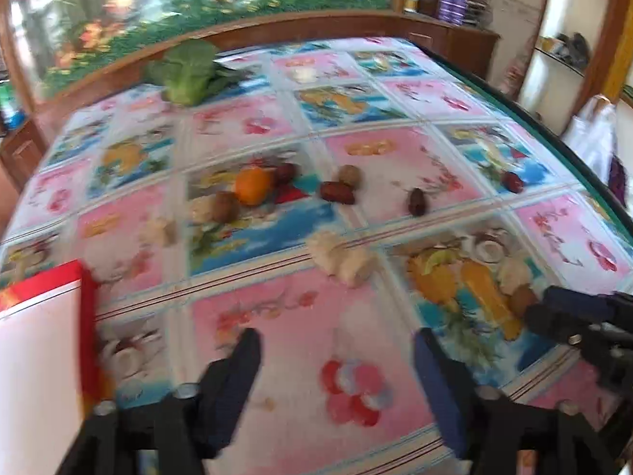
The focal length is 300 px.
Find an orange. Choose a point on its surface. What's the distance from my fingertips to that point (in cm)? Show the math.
Where the fingertips would meet: pixel (334, 337), depth: about 13.1 cm
Orange: pixel (252, 182), depth: about 22.0 cm
Ahead = object depth - fingertip depth = 22.0 - 13.1 = 8.9 cm
Right of the fingertips: about -6.5 cm
Down from the fingertips: about -9.5 cm
Total distance = sqrt(ahead^2 + right^2 + down^2) = sqrt(8.9^2 + (-6.5)^2 + (-9.5)^2) = 14.6 cm
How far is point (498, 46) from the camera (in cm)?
113.4
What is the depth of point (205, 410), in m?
0.068
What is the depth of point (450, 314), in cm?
18.5
